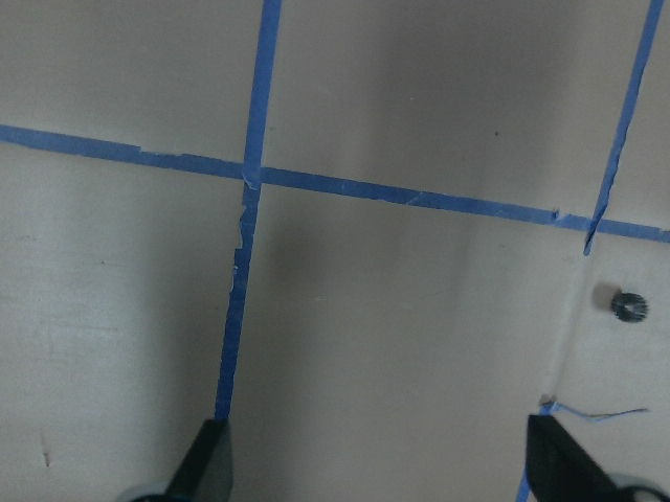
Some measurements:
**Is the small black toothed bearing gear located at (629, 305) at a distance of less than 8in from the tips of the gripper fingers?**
no

